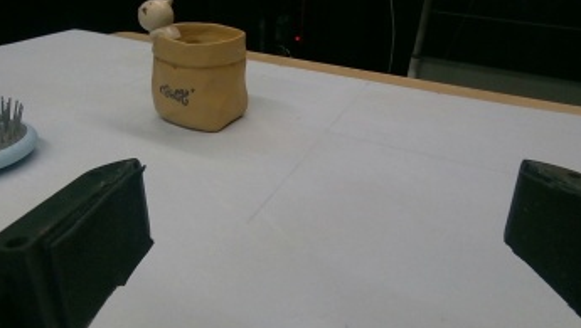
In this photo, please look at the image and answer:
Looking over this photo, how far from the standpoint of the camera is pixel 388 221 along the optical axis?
22.6 centimetres

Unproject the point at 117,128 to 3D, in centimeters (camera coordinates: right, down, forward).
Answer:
(-15.1, -3.1, 32.0)

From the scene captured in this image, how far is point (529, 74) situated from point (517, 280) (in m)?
1.626

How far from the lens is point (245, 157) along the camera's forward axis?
0.286 m

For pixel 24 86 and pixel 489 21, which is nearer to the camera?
pixel 24 86

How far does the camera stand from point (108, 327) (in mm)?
162

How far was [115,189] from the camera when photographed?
0.249 feet

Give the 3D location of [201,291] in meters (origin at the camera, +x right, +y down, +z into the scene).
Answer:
(-0.043, 0.062, 0.179)

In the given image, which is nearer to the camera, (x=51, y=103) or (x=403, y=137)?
(x=403, y=137)

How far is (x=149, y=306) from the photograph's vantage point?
171mm

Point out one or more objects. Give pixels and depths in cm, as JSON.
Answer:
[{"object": "cup", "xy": [196, 78], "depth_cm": 29.1}]

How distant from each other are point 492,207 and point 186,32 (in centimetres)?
28.3

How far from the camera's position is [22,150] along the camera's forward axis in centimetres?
26.6

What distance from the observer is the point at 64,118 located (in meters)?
0.334

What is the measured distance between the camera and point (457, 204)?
0.241 m

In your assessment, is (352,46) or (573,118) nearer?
(573,118)

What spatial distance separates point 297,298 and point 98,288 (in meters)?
0.120
